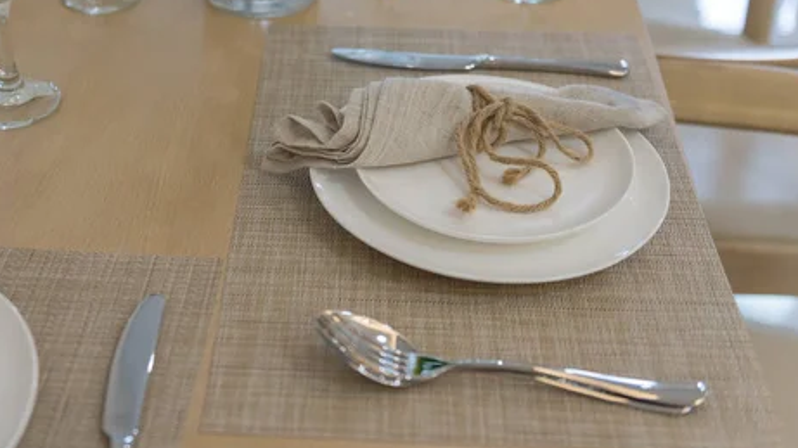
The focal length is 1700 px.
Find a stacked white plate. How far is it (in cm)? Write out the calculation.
Pixel: (504, 237)
Edge pixels: (331, 213), (667, 203)
Apparent size = sqrt((667 - 331)^2 + (213 - 203)^2) = 336 px
Real size: about 21.4 cm
Depth = focal length * real size / apparent size = 1700 * 21.4 / 336 = 108.3 cm
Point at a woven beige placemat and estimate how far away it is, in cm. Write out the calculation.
Pixel: (457, 313)
Edge pixels: (234, 241), (759, 371)
Apparent size = sqrt((759 - 234)^2 + (371 - 241)^2) = 541 px
Real size: about 32.7 cm
Depth = focal length * real size / apparent size = 1700 * 32.7 / 541 = 102.8 cm
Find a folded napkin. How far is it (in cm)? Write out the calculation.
Pixel: (430, 123)
Edge pixels: (274, 140), (655, 102)
Apparent size = sqrt((655 - 274)^2 + (140 - 102)^2) = 383 px
Real size: about 25.6 cm
Depth = focal length * real size / apparent size = 1700 * 25.6 / 383 = 113.6 cm
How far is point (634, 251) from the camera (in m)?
1.054
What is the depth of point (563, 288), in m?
1.054
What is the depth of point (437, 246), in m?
1.065
